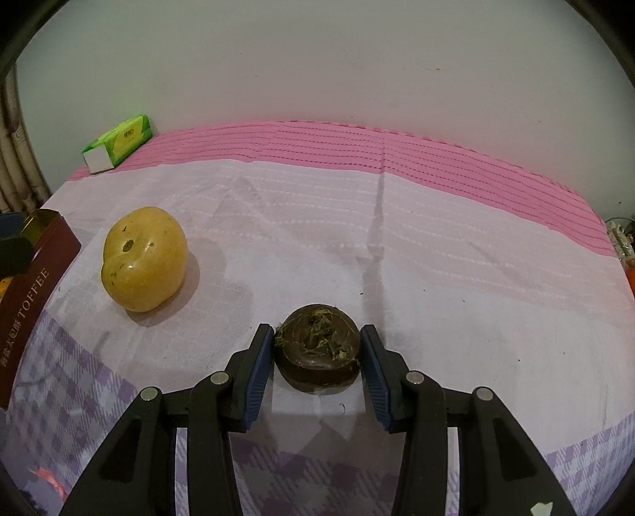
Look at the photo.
Give me the depth of the green tissue pack. (Unit: cm) Answer: 30.5
Estimate the distance from the camera to the dark brown round fruit. (Unit: cm) Answer: 9.9
How wide is the dark brown round fruit from the gripper's point of view in cm? Answer: 3.8
What is the true 3D distance from the green tissue pack at pixel 124,138 to the dark brown round fruit at pixel 316,351 in cm? Answer: 50.5
